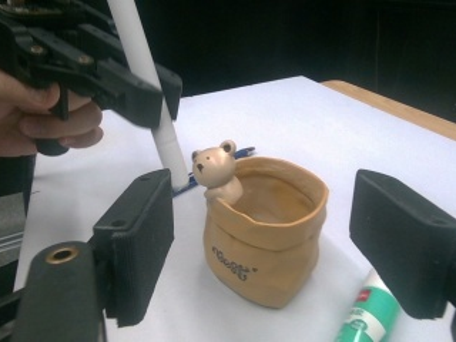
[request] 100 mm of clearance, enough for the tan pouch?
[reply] Yes
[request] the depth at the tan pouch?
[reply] The tan pouch lies at roughly 173 mm from the camera.
